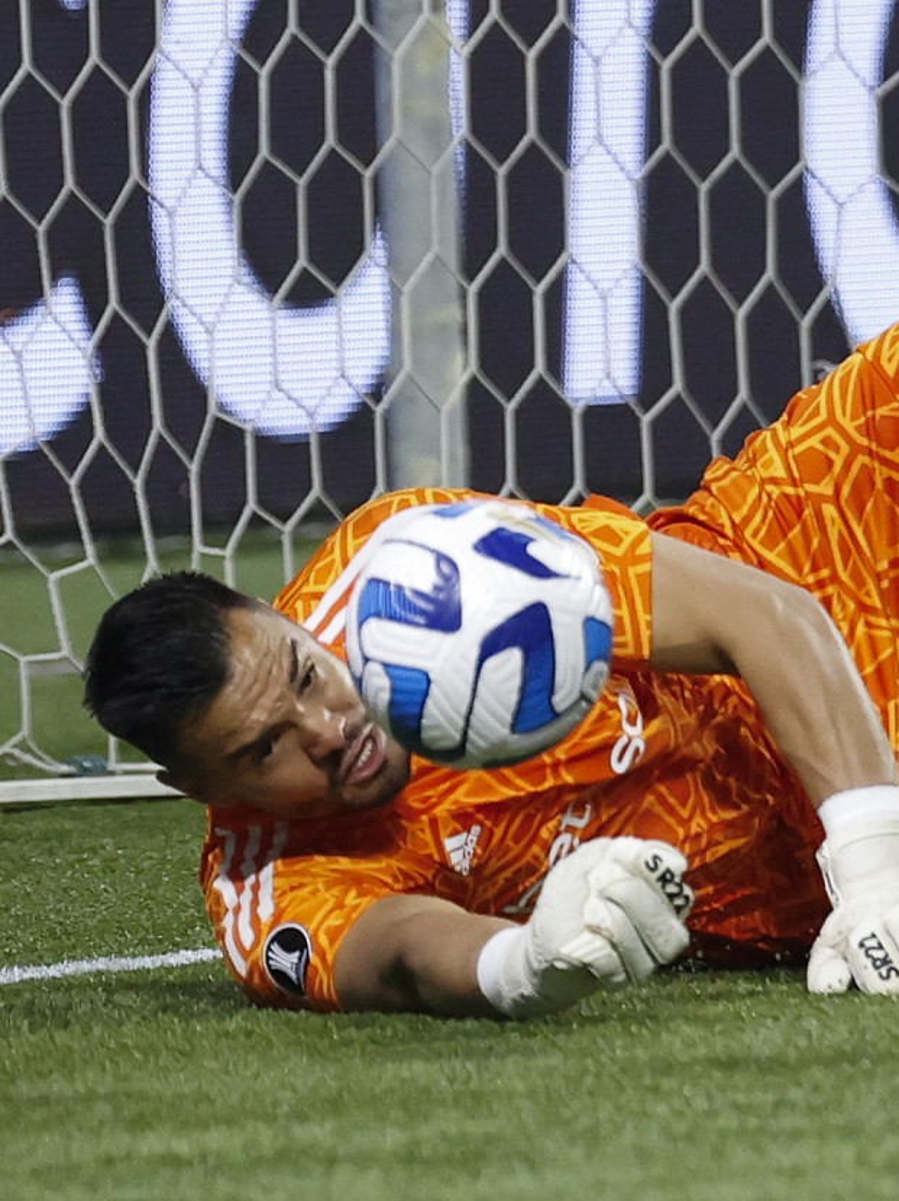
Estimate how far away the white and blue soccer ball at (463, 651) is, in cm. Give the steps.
Opposite edges: (480, 499), (480, 769)
Physical size ≈ 22.7 cm
Size in pixels = 769 − 499 = 270 px
Focal length ≈ 23160 px
Distance = focal length × physical size / size in pixels = 23160 × 22.7 / 270 = 1947.2 cm
